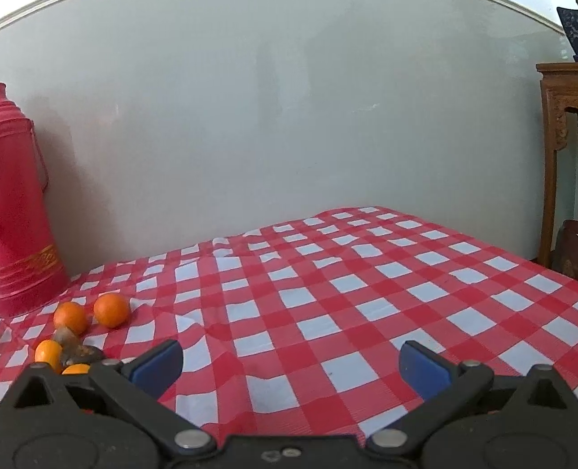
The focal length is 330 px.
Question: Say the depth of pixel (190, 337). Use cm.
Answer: 27.9 cm.

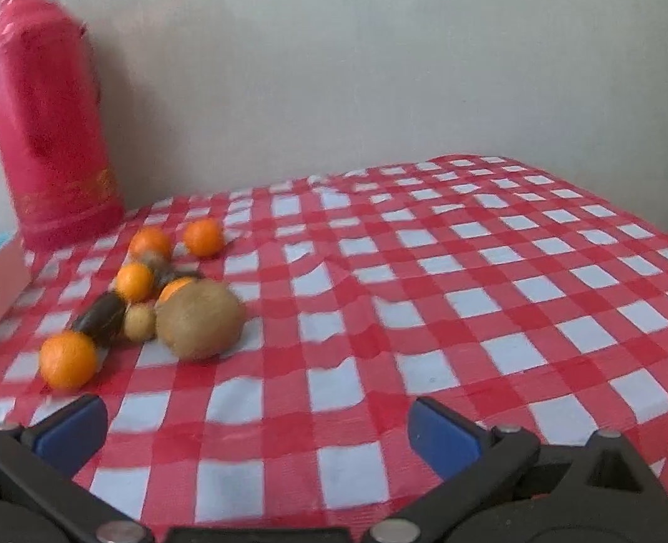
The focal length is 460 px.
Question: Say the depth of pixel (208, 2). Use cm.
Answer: 55.8 cm.

